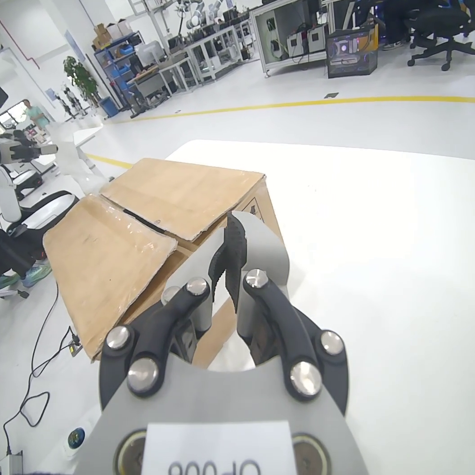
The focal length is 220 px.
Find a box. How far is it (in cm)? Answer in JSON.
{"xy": [112, 261], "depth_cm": 22.9}
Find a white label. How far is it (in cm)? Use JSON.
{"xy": [248, 447], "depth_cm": 4.8}
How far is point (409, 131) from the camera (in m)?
1.35
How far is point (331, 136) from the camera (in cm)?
163.1
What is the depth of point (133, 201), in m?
0.31
